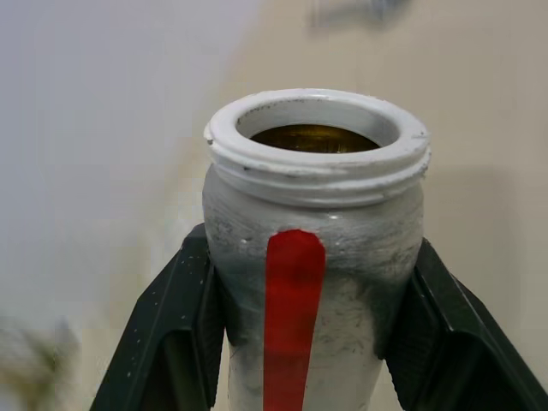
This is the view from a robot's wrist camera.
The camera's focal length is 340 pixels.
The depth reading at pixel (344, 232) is 55mm.
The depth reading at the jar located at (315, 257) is 56mm.
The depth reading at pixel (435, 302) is 62mm.
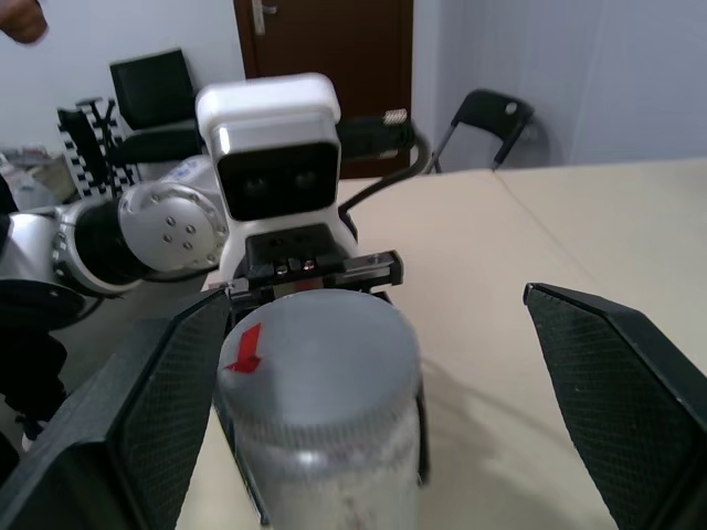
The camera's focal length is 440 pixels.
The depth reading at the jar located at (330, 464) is 94mm.
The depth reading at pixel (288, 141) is 137mm.
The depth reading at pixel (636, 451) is 65mm.
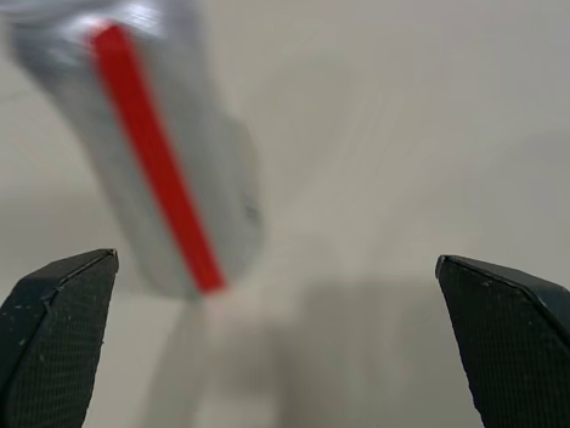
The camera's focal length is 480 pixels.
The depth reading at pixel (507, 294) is 81mm.
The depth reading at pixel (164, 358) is 151mm.
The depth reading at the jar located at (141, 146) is 121mm.
